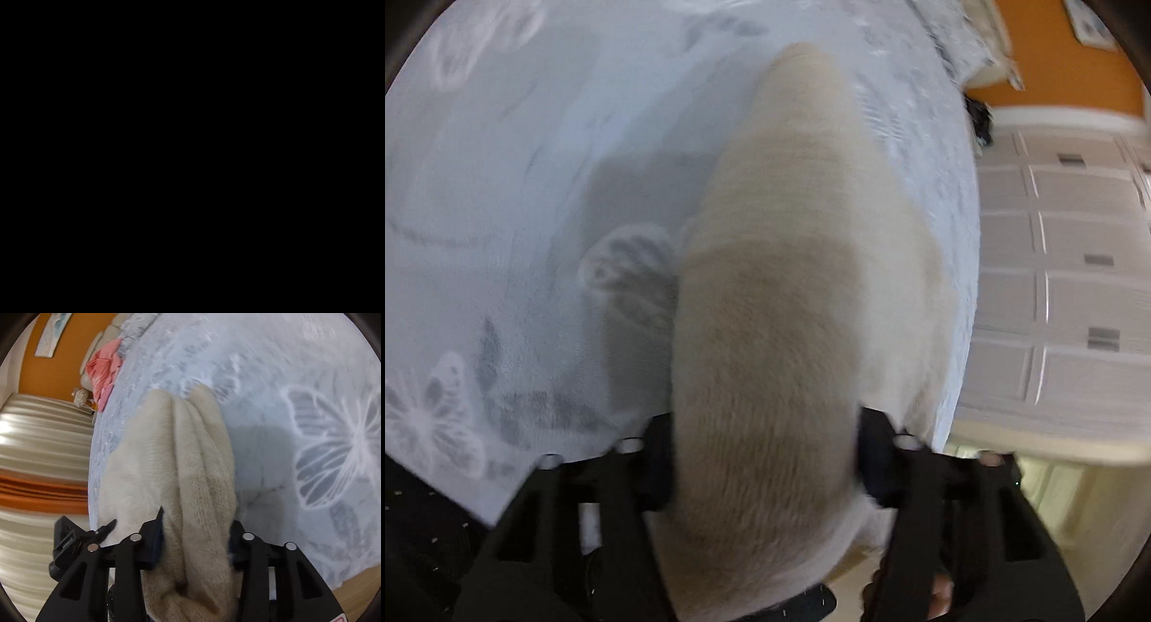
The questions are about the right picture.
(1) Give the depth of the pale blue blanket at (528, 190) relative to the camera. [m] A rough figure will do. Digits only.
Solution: 0.07
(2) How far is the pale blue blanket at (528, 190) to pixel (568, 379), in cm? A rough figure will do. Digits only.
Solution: 7
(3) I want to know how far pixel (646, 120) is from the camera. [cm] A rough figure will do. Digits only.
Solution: 10
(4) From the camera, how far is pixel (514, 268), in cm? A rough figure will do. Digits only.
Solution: 7
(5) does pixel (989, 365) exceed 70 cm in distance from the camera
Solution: Yes.
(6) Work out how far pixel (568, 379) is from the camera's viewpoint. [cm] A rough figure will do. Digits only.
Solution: 9
